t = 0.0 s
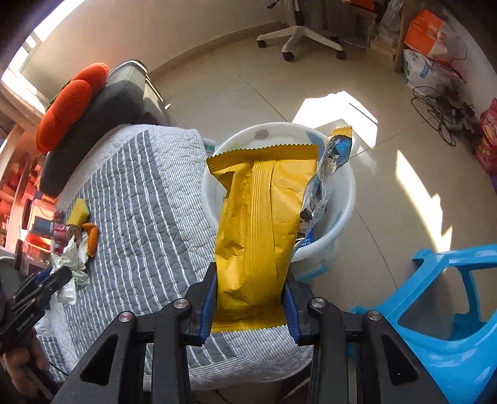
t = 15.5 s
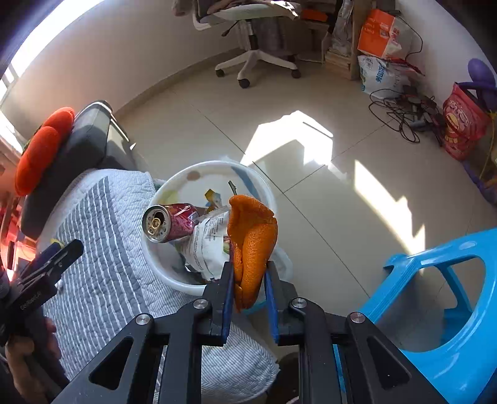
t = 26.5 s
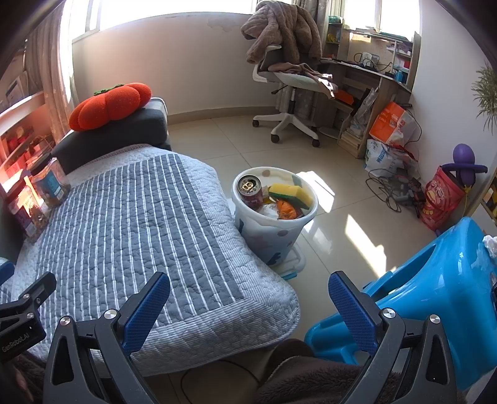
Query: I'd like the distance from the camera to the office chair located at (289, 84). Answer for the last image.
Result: 95.6 centimetres
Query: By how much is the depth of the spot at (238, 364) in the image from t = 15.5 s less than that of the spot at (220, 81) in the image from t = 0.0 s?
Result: 60.4 centimetres
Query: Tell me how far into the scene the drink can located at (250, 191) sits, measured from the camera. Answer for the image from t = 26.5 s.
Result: 37.3 centimetres
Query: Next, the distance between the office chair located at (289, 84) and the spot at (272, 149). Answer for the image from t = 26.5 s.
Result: 45.4 centimetres
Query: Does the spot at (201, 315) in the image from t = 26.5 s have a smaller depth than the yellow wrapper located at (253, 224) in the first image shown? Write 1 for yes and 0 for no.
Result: 0
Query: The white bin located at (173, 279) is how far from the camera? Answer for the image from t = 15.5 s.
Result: 20.0 centimetres
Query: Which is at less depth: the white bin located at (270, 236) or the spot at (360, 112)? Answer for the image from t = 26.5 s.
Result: the white bin located at (270, 236)
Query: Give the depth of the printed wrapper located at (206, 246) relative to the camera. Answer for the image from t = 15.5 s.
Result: 22.1 centimetres
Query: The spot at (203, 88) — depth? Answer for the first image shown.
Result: 81.3 centimetres
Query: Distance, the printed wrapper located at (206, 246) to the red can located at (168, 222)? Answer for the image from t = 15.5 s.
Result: 5.5 centimetres
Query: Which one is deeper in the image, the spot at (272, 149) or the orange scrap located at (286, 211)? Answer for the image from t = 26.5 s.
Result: the spot at (272, 149)
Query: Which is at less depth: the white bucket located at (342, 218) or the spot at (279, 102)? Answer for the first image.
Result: the white bucket located at (342, 218)
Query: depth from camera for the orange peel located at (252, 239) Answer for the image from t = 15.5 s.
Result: 11.6 centimetres
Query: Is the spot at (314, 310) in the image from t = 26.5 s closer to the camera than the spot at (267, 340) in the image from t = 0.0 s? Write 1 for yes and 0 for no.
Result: 0
